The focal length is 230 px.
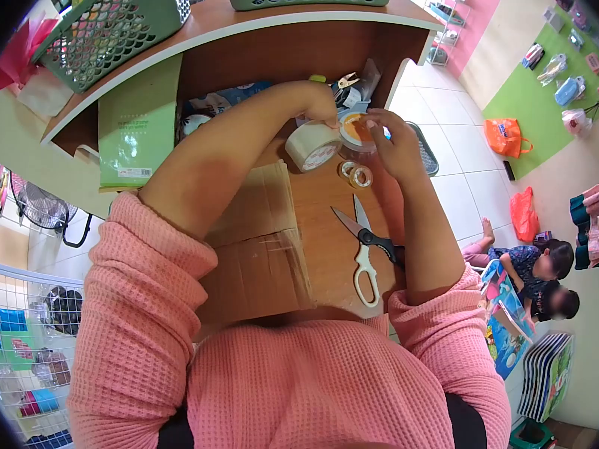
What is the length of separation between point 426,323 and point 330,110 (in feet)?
1.115

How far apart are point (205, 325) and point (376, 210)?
34.4 cm

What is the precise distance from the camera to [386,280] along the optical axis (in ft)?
1.227

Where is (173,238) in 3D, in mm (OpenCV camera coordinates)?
(-100, 10, 163)

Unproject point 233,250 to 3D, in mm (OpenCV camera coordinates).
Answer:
(-90, 35, 302)

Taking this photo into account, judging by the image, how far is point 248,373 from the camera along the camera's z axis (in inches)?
7.63

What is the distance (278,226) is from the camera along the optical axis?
0.303 m

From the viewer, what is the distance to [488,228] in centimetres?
102.9

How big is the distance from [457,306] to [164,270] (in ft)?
1.178

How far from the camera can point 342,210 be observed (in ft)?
1.352

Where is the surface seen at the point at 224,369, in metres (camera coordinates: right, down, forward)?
(-0.079, 0.147, 0.193)

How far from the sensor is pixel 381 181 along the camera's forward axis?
429 millimetres

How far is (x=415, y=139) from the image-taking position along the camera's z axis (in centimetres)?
31.2

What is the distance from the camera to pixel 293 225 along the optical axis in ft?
0.995

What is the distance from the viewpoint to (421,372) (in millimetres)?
192

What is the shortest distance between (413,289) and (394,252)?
0.079 metres
